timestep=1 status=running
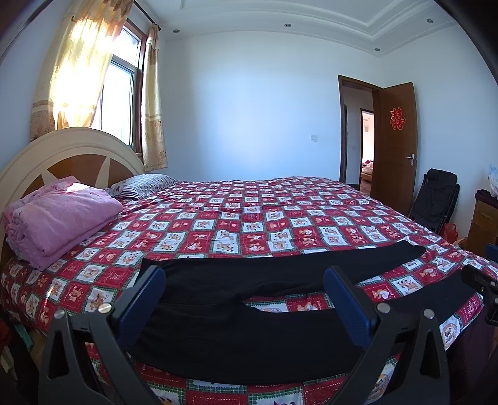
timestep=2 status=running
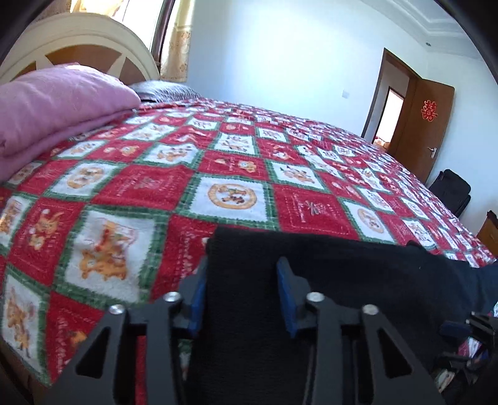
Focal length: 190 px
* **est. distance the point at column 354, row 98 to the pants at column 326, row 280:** 2.70 metres
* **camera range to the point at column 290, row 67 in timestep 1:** 2.00 metres
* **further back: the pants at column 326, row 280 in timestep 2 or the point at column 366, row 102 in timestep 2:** the point at column 366, row 102 in timestep 2
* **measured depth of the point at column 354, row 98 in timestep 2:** 1.85 metres
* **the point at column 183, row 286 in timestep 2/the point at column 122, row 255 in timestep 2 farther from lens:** the point at column 122, row 255 in timestep 2
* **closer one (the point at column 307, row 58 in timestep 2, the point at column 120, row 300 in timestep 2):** the point at column 120, row 300 in timestep 2
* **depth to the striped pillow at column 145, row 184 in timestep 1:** 1.27 metres
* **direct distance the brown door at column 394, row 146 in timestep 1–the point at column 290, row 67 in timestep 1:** 1.86 metres
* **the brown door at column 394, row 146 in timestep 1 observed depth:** 1.99 metres
